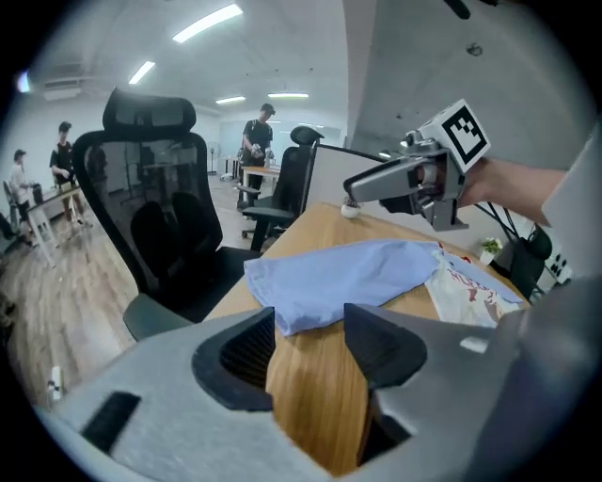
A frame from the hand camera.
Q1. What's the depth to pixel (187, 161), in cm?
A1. 43.4 cm

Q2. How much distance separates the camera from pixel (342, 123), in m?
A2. 3.848 m

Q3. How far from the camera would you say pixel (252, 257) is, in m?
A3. 0.687 m

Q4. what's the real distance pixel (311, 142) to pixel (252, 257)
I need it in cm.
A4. 92.7 cm

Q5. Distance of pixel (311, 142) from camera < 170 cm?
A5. yes

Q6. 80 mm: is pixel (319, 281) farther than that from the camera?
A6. yes

